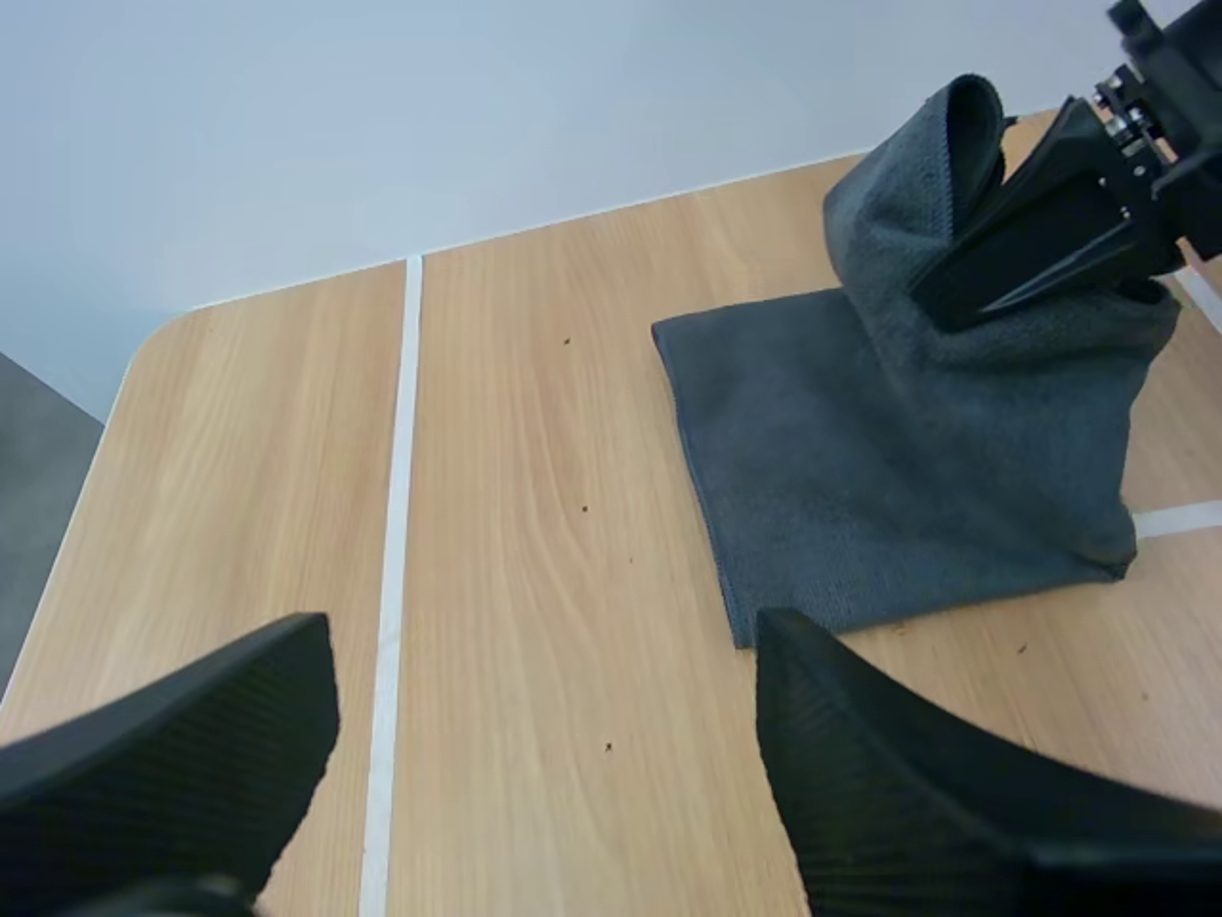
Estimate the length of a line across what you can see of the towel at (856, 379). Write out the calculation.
Real span ~ 21.6 cm
Opposite edges: (679, 427), (1170, 296)
Apparent span = sqrt((1170 - 679)**2 + (427 - 296)**2) = 508 px
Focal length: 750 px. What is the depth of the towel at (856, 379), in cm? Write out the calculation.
Distance = focal length * real span / apparent span = 750 * 21.6 / 508 = 31.9 cm
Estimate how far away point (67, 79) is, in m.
0.41
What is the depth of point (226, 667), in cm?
9.2
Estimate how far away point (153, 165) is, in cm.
45.4
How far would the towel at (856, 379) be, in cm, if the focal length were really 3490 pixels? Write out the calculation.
Distance = focal length * real span / apparent span = 3490 * 21.6 / 508 = 148.4 cm
